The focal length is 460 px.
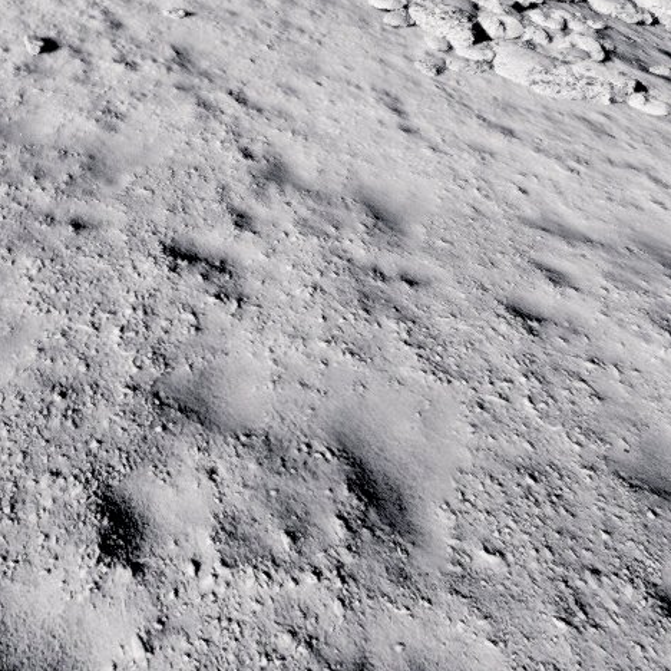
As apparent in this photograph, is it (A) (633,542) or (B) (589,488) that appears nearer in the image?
(A) (633,542)

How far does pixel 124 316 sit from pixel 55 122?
15.2 ft

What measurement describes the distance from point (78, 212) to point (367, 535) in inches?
204

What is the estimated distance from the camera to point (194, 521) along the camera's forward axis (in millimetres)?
3226

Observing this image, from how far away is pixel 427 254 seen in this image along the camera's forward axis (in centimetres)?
618

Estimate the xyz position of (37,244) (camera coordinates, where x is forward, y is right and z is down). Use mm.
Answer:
(5145, -3492, -1059)

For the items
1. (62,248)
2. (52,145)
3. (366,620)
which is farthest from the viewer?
(52,145)

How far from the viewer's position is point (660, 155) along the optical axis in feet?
30.5

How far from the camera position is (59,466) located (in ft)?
11.0

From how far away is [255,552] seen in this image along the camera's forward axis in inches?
123

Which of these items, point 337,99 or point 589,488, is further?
point 337,99

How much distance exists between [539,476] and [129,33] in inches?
436

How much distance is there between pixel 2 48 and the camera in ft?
27.7

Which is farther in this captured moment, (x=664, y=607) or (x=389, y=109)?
(x=389, y=109)

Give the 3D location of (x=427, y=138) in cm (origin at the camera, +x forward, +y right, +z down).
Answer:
(853, 159, -346)

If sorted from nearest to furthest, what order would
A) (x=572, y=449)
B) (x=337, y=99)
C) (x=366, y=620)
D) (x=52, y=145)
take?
1. (x=366, y=620)
2. (x=572, y=449)
3. (x=52, y=145)
4. (x=337, y=99)

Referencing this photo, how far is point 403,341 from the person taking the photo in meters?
4.97

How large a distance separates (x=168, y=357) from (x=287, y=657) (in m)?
2.74

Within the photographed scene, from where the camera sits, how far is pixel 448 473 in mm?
3894

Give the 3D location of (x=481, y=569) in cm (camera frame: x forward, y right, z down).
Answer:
(334, 104, 171)

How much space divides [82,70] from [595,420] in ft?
32.1

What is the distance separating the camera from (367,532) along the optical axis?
3.39 metres

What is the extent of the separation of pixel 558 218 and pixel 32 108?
8515 millimetres
